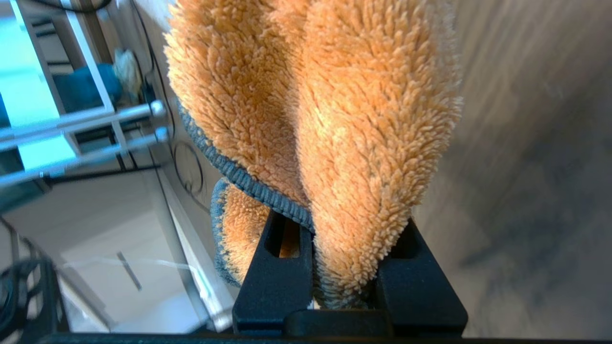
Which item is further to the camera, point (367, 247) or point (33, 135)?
point (33, 135)

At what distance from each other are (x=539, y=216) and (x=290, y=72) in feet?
0.590

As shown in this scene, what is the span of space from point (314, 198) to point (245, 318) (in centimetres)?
3.1

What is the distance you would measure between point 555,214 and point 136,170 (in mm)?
1827

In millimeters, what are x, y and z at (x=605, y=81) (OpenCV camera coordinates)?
(132, -40, 133)

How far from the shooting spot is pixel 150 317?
213.0 cm

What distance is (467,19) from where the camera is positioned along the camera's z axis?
166 mm

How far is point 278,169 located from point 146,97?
1.219m

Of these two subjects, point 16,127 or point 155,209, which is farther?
point 155,209

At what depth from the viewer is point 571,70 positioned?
0.462 ft

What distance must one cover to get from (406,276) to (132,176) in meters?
1.923

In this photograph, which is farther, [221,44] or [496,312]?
[496,312]

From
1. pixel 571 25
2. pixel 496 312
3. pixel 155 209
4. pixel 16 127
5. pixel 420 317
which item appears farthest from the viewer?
pixel 155 209

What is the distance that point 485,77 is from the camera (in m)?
0.170

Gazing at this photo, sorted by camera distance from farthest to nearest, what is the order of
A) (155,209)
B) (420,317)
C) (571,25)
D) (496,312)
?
(155,209) > (496,312) > (571,25) > (420,317)

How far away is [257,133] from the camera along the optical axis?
74 mm

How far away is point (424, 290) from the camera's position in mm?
70

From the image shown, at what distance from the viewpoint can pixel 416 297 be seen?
69 millimetres

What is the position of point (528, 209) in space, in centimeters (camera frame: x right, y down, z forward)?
(13.1, 2.2, 17.8)

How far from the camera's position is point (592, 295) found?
0.540ft

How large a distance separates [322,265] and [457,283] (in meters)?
0.210

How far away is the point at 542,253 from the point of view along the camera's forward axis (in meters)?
0.179

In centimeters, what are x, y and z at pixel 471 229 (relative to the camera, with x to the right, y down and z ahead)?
(11.7, 4.0, 21.5)
